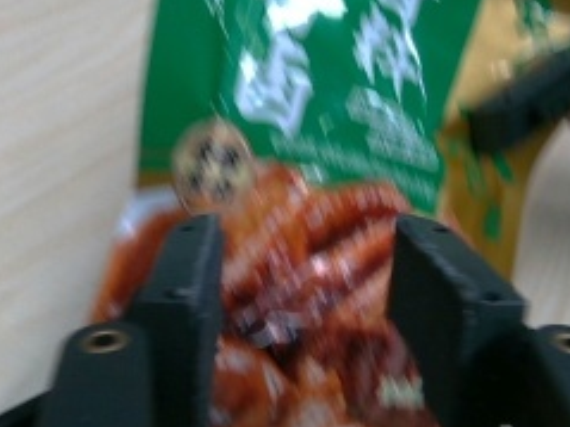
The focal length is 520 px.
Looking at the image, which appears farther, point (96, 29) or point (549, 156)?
point (549, 156)

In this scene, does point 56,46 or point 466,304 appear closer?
point 466,304

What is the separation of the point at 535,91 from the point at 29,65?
248 mm

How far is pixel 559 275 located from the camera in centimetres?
26.9

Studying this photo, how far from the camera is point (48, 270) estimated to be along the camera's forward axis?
0.655ft

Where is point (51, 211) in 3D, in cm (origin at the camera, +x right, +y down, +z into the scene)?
(-10.1, -0.1, 21.8)

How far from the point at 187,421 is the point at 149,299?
1.9cm

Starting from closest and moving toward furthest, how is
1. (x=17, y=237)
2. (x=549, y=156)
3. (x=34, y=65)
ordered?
(x=17, y=237) < (x=34, y=65) < (x=549, y=156)

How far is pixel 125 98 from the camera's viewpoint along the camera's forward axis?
27.7 centimetres

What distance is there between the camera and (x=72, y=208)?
0.222 m

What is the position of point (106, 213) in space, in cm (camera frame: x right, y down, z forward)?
(-7.9, 0.0, 22.4)

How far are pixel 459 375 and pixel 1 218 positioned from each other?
0.652 ft

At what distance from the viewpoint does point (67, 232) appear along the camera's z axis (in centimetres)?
21.3

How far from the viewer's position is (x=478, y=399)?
0.248 ft

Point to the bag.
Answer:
(318,234)

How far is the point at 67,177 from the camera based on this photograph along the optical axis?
9.13 inches

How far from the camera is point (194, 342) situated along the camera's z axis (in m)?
0.073

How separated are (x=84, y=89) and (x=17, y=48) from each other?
0.165 ft
